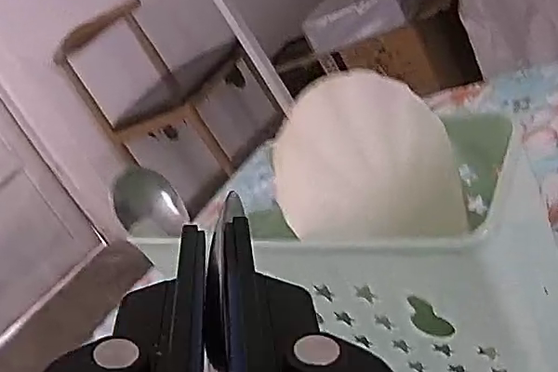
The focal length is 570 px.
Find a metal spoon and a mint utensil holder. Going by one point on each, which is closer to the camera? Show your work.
Metal spoon: at (146, 199), depth ≈ 28.2 cm
Mint utensil holder: at (476, 308), depth ≈ 14.9 cm
Comparison: 14.9 < 28.2
Closer: mint utensil holder
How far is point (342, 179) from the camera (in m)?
0.186
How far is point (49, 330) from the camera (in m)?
1.664
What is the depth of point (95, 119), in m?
1.828
